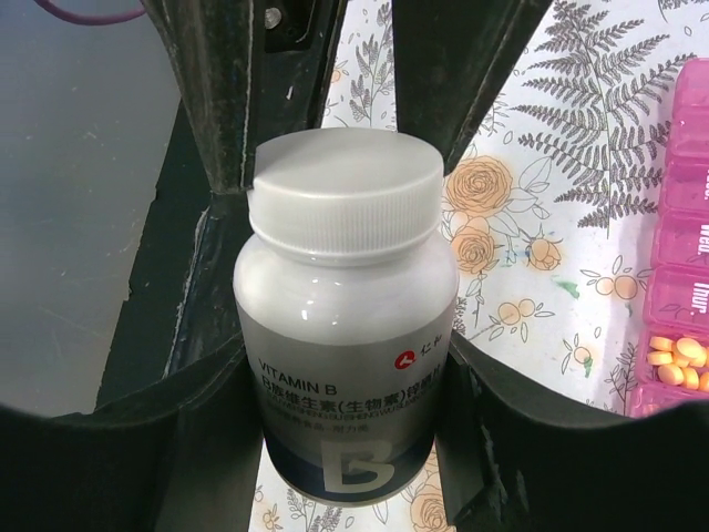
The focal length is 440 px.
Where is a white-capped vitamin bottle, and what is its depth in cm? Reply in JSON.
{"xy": [346, 272], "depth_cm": 7.9}
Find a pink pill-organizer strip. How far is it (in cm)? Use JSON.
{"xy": [676, 310], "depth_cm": 19.9}
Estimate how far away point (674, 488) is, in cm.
3.8
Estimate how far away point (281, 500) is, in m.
0.254
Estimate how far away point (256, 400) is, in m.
0.114
